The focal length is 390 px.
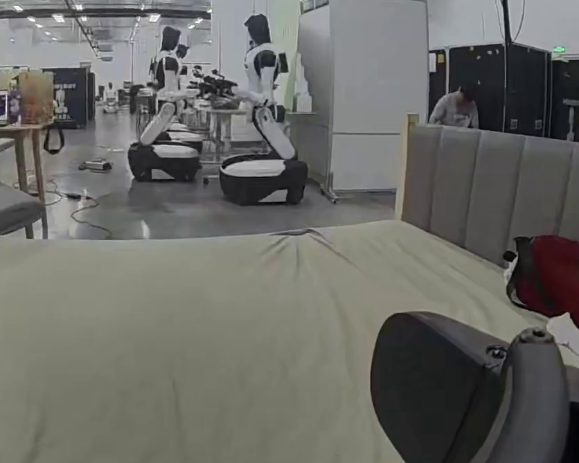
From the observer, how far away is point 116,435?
0.47m

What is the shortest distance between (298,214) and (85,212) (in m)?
1.60

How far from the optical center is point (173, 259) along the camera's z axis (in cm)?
102.8

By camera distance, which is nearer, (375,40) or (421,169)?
(421,169)

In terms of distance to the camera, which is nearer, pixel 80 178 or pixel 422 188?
pixel 422 188

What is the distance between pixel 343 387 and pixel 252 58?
276.7 cm

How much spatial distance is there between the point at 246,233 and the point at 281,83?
1.55m

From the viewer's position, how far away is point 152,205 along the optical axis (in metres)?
2.96

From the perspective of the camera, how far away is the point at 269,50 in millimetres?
2834

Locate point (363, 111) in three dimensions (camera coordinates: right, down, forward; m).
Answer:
(0.675, -0.991, 3.323)

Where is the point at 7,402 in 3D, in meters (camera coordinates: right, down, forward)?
(-0.372, 0.281, 0.450)

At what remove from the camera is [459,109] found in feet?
12.90

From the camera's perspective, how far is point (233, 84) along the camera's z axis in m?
2.79

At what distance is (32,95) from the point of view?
1531 millimetres

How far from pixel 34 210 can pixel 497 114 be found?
13.979ft

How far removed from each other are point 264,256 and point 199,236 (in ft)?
4.74

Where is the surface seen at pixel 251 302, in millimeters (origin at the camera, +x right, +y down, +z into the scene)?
(-78, 154, 867)

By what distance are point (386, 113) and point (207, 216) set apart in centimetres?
181.0

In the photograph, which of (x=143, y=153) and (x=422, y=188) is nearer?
(x=422, y=188)

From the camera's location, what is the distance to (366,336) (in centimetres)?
78.1

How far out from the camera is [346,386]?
2.087 ft

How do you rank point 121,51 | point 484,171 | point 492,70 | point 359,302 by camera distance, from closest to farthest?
point 359,302 → point 484,171 → point 492,70 → point 121,51

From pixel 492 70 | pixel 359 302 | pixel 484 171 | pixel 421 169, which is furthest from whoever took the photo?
pixel 492 70
